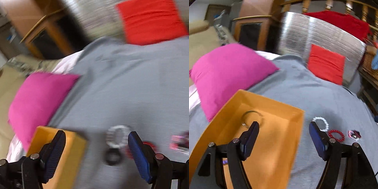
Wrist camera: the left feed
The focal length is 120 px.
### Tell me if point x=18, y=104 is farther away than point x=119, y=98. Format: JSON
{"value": true}

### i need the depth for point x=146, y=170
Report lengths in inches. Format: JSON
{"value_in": 2.5}

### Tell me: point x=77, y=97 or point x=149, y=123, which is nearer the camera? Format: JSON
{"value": "point x=149, y=123"}

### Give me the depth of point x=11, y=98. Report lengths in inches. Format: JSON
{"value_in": 26.8}

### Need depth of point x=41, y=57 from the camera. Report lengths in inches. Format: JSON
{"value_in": 41.8}

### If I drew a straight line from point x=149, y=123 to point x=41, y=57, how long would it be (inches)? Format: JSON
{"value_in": 43.9}

